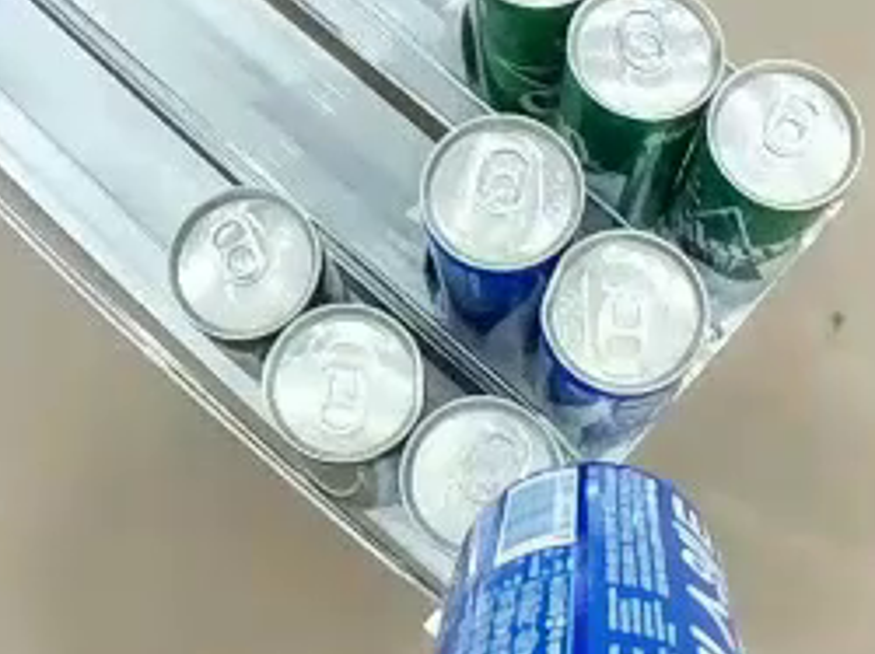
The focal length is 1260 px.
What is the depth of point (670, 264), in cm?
39.0
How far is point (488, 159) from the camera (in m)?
0.391
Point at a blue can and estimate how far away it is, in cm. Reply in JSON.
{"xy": [505, 194], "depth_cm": 38.9}
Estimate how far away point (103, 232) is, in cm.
51.6
